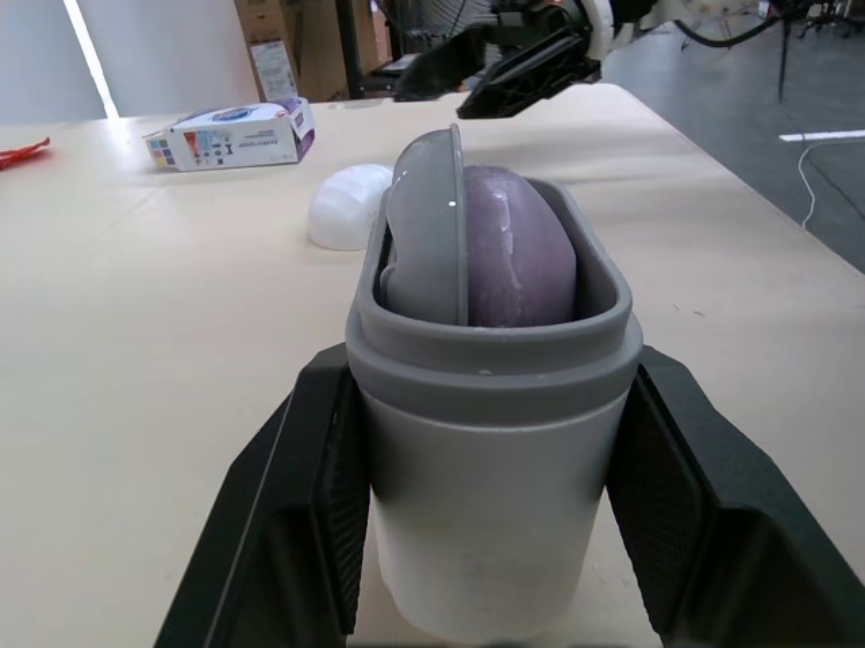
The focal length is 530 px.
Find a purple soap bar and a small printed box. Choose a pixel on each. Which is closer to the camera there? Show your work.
Purple soap bar: pixel (521, 250), depth ≈ 7.3 cm
Small printed box: pixel (257, 134), depth ≈ 39.9 cm
Comparison: 7.3 < 39.9
Closer: purple soap bar
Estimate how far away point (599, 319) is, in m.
0.06
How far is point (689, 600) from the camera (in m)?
0.07
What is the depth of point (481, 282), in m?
0.07
